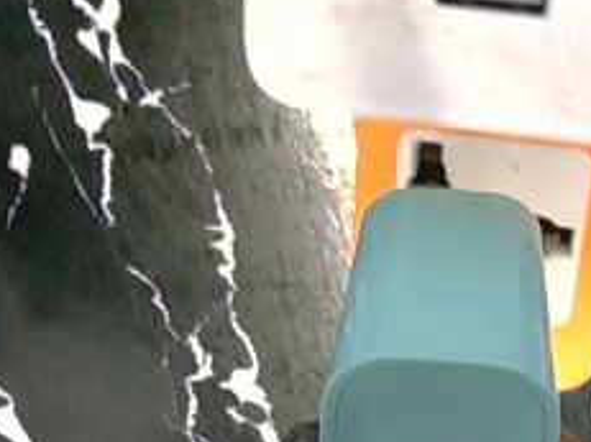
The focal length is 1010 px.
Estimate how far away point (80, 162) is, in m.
0.217
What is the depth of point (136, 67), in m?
0.206
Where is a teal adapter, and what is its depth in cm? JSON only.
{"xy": [441, 402], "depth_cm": 11.1}
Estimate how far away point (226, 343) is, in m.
0.232
